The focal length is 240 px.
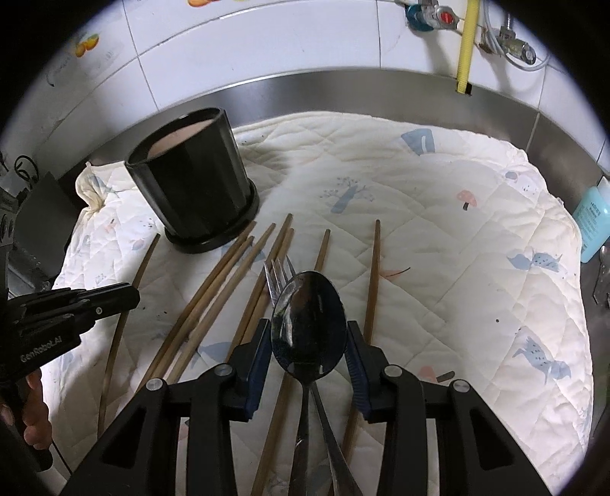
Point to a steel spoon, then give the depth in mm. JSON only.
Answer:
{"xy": [307, 324], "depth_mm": 105}

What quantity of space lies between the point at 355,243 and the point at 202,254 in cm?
14.5

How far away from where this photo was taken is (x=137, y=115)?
0.809ft

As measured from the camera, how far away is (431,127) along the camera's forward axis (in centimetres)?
24.1

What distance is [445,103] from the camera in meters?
0.227

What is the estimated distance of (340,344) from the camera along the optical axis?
0.338 feet

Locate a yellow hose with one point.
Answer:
(467,46)

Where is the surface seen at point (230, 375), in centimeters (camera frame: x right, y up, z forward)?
(-2.7, -3.9, 7.3)

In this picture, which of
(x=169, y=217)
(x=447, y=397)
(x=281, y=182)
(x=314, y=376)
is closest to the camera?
(x=447, y=397)

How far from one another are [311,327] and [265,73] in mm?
313

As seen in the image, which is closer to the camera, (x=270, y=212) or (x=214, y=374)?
(x=214, y=374)

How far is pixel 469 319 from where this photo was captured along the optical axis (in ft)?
0.470

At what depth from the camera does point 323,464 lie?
105mm

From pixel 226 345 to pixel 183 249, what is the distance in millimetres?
112

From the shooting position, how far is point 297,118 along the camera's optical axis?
262mm

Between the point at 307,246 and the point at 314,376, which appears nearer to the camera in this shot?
the point at 314,376

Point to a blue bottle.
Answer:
(593, 218)

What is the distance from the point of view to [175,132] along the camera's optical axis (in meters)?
0.191

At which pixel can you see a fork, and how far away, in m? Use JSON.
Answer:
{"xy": [280, 273], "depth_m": 0.188}

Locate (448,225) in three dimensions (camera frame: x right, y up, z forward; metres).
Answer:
(0.138, 0.037, 0.195)

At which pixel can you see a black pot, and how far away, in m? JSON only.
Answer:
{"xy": [195, 183], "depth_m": 0.162}

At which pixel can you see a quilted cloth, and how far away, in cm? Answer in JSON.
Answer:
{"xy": [439, 229], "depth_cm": 19.4}

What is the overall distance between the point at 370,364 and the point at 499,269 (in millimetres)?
174
